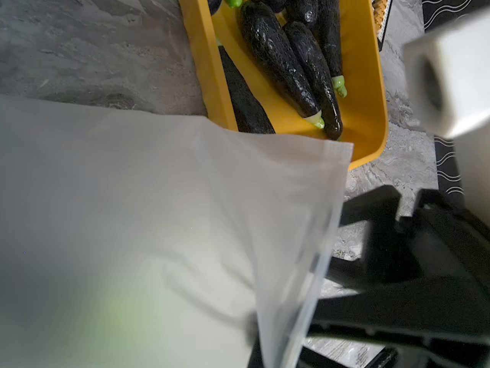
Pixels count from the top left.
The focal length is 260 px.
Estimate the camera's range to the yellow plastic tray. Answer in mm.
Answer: 354 mm
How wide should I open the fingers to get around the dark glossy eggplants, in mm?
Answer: 39 mm
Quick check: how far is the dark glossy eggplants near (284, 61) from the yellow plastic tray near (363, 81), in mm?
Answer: 132 mm
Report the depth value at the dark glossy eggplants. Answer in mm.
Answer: 283 mm
